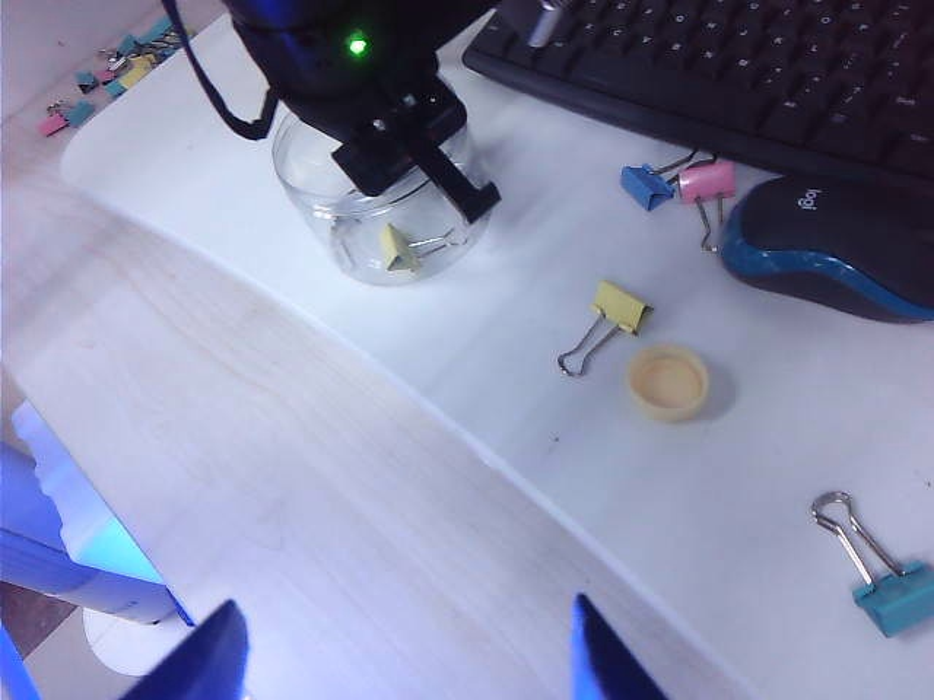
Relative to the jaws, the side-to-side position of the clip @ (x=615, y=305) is 70 millimetres to the right.
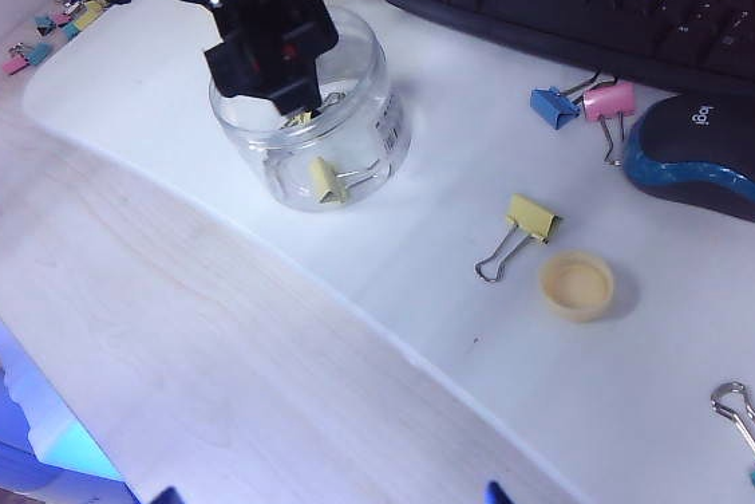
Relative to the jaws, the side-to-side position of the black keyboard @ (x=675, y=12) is 156 millimetres to the right.
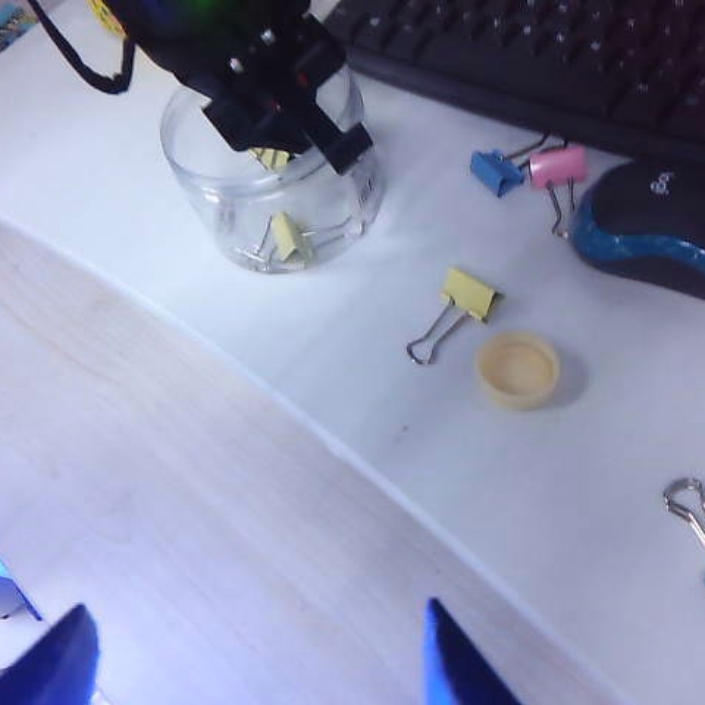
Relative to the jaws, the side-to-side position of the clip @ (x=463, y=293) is 67 millimetres to the right.
